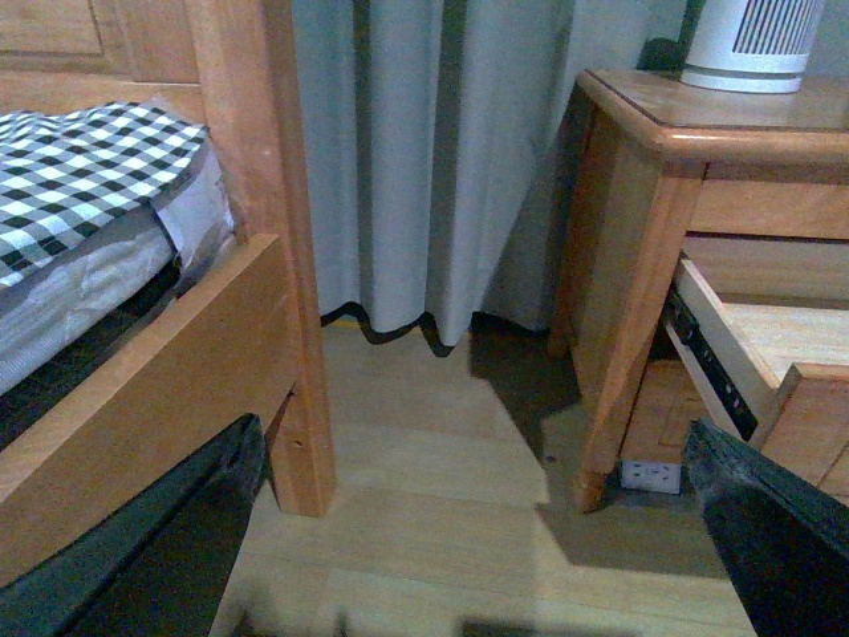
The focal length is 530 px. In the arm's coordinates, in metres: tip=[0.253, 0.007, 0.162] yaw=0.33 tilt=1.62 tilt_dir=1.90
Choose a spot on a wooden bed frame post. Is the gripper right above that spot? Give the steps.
Wooden bed frame post: at (264, 199)
Going straight down, the gripper lands: below the picture
Offset right in the picture ≈ -0.143 m
Offset up in the picture ≈ 0.369 m
Picture right, in the arm's axes = (cos(yaw), sin(yaw)) = (cos(0.33), sin(0.33)) = (0.946, 0.324)
Picture up, in the arm's axes = (-sin(yaw), cos(yaw)) = (-0.324, 0.946)
Move = offset right × picture right + offset up × picture up = -0.143 × (0.946, 0.324) + 0.369 × (-0.324, 0.946) = (-0.255, 0.303) m
New position = tip + move = (0.253, 0.007) + (-0.255, 0.303) = (-0.002, 0.310) m
Distance to move = √((-0.255)² + 0.303²) = 0.396 m
Lined up (within 0.02 m)? 0.396 ≥ 0.02, so no
